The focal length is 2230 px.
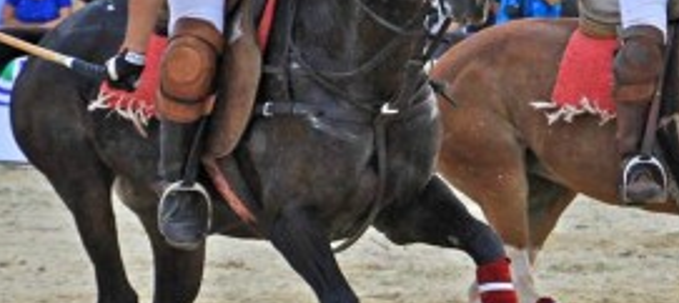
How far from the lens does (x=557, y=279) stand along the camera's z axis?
11.1 meters

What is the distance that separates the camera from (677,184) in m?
8.48

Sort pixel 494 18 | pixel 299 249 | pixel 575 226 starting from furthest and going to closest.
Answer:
pixel 494 18 → pixel 575 226 → pixel 299 249

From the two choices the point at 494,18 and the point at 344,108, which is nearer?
the point at 344,108

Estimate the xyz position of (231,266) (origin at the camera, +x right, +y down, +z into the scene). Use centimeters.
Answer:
(-56, 60, 1168)

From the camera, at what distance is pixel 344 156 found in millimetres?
6633

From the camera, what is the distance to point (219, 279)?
11.3 m

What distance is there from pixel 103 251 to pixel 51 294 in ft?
11.2

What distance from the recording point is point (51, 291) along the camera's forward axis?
1098cm

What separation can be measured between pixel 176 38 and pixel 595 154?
2426 millimetres

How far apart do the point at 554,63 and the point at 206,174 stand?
237cm

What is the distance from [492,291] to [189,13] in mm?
1278

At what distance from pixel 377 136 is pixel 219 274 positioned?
4.87m

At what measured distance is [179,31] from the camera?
22.7ft

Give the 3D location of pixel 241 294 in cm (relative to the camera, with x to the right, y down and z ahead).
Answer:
(-47, 69, 1083)

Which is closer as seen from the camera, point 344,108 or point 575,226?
point 344,108

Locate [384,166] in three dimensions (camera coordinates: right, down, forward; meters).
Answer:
(0.13, 0.04, 6.66)

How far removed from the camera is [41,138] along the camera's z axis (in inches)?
305

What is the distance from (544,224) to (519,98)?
0.66m

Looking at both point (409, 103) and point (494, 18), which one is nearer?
point (409, 103)

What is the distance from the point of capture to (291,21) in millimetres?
6925

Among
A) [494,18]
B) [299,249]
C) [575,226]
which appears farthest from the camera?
[494,18]

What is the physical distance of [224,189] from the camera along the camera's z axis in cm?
700
